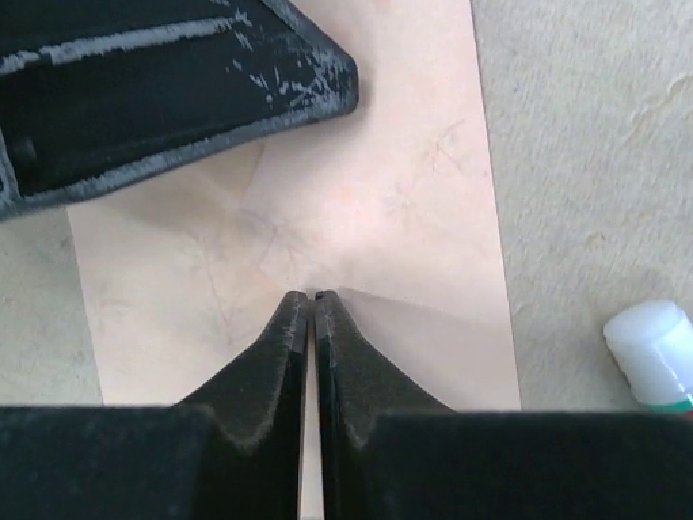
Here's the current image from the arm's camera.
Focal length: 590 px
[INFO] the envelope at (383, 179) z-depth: 5.8 inches
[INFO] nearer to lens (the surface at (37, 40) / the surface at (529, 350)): The surface at (37, 40)
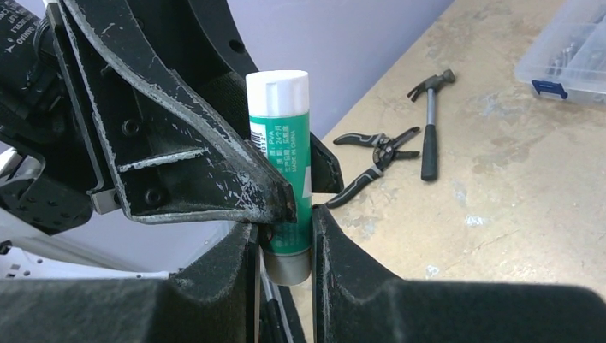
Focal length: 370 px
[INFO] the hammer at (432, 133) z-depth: 18.9 inches
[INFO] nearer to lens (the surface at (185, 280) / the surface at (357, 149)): The surface at (185, 280)
